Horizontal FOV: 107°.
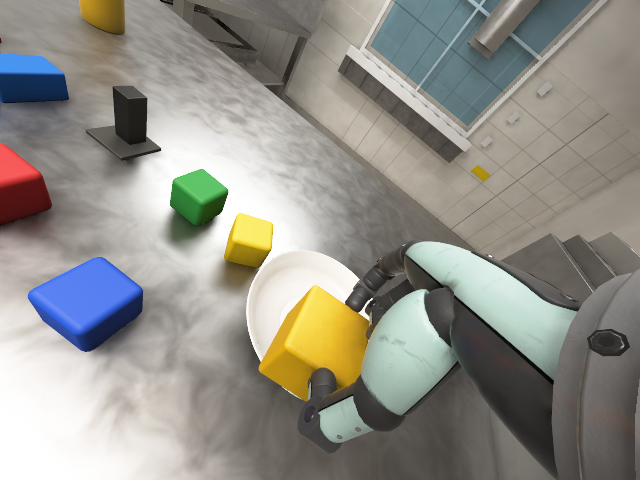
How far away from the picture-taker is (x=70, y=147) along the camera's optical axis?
394 mm

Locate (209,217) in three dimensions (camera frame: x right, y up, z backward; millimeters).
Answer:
(-198, 40, -429)

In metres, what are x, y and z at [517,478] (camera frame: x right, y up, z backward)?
(0.331, -0.400, -0.401)

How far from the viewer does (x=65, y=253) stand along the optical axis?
30.5cm

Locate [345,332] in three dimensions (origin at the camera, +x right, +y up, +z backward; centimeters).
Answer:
(1.4, -5.3, -13.6)

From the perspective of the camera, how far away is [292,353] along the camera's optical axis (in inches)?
4.58

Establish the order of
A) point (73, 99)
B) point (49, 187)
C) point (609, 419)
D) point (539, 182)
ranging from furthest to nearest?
1. point (539, 182)
2. point (73, 99)
3. point (49, 187)
4. point (609, 419)

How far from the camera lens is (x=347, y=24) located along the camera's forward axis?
2.68 m

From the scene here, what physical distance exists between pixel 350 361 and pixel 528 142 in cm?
350.4

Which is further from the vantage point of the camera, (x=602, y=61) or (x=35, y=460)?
(x=602, y=61)

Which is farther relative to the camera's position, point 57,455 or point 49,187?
point 49,187

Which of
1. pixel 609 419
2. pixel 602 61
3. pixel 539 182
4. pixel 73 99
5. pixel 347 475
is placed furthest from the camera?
pixel 539 182

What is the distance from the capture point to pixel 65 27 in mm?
569

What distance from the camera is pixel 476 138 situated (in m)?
2.75

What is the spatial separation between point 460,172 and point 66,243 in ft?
11.44

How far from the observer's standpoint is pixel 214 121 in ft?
2.11

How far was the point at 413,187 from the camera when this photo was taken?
10.817 feet

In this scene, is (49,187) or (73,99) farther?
(73,99)

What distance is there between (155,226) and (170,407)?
259 millimetres

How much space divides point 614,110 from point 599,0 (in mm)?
921

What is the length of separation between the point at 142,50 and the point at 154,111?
0.30 meters

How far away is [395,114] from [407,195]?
3.461 feet

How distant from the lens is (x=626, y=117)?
2224 millimetres
